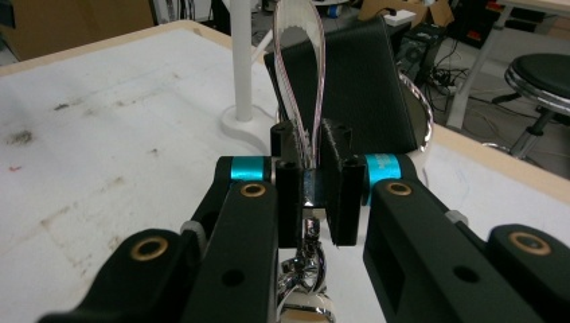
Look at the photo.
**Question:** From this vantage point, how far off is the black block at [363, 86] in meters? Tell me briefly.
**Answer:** It's about 0.225 m away.

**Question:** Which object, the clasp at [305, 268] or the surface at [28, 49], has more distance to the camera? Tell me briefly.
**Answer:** I think the surface at [28, 49].

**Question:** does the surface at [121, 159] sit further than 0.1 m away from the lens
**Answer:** Yes

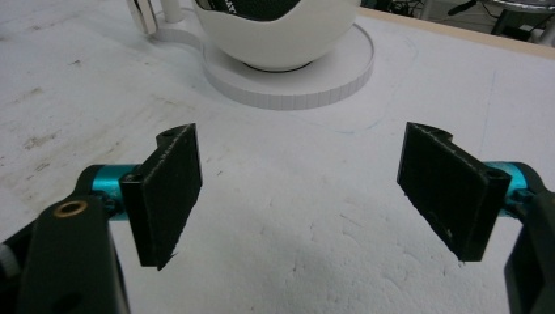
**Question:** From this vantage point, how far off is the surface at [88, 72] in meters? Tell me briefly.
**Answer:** It's about 0.279 m away.

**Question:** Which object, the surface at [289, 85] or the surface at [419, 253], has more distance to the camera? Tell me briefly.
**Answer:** I think the surface at [289, 85].

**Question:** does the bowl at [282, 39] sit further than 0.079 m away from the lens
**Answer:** Yes

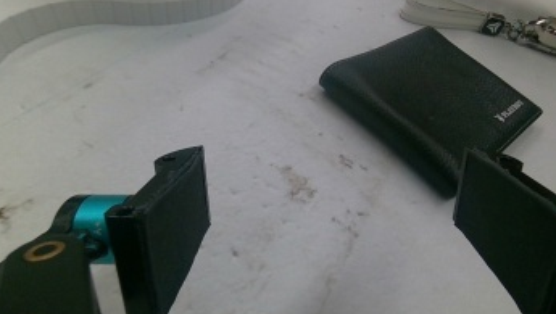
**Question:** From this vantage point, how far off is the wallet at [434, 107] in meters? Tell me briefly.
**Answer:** It's about 0.191 m away.

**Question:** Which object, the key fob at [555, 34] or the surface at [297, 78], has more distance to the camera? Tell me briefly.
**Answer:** I think the key fob at [555, 34].

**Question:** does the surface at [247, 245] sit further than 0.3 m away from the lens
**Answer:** No

